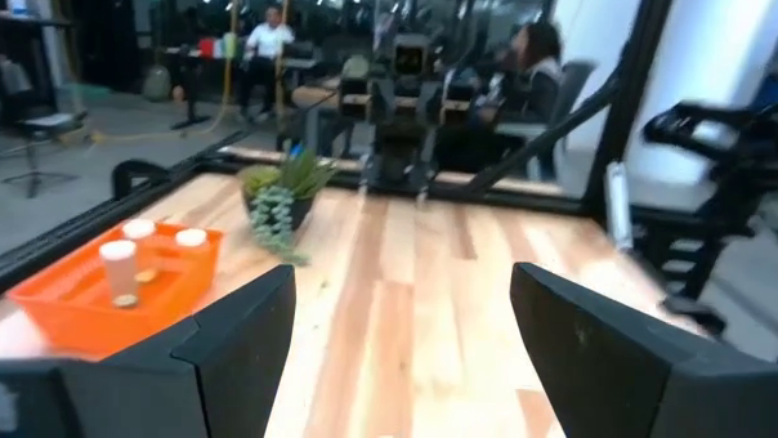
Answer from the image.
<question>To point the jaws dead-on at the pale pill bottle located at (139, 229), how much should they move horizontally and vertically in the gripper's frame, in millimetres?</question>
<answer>left 243mm / down 106mm</answer>
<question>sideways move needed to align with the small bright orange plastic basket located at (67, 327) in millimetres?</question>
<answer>left 251mm</answer>
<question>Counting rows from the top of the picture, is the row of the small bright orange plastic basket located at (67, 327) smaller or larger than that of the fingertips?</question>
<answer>larger</answer>
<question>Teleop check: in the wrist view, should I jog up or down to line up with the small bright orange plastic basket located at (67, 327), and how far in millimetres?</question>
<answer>down 144mm</answer>
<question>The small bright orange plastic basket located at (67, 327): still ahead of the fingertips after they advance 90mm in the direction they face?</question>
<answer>yes</answer>
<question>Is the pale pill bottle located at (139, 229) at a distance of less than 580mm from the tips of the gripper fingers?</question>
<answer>yes</answer>
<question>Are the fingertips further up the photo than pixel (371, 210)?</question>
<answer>no</answer>
